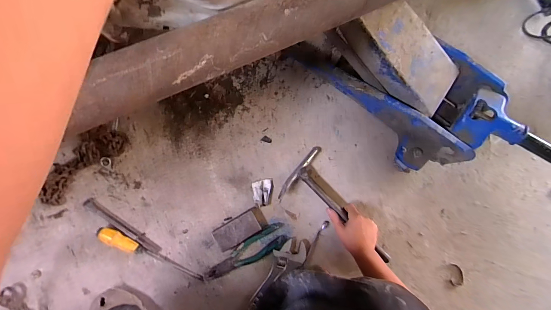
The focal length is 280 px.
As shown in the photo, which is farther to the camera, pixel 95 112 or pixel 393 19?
pixel 393 19

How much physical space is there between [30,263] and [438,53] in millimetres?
1010

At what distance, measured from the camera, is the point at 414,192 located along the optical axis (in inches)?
28.47

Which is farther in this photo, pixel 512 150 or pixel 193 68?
pixel 512 150

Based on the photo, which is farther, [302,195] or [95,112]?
[302,195]

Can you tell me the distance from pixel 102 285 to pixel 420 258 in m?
0.771

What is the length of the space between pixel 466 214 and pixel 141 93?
2.577ft

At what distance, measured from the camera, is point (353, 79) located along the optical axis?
2.047 feet

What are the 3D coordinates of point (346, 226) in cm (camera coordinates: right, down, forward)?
(16.4, 16.6, 65.0)

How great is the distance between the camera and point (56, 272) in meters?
0.636

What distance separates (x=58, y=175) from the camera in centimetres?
63.7

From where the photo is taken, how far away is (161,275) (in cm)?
65.5

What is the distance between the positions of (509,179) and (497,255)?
201mm

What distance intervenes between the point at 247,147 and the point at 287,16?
16.36 inches

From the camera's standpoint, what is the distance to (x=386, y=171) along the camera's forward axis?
0.726 meters

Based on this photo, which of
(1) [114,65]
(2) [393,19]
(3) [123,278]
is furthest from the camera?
(3) [123,278]

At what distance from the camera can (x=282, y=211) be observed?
2.284ft

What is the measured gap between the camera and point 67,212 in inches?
25.71

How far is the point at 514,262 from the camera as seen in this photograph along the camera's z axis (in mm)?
729

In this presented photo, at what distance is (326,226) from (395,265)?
204mm

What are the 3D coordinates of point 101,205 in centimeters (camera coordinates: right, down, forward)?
(-40.7, 11.8, 65.5)

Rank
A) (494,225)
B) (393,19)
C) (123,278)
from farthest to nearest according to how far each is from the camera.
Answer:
(494,225), (123,278), (393,19)

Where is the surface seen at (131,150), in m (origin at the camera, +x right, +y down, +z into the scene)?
(-0.349, -0.010, 0.678)
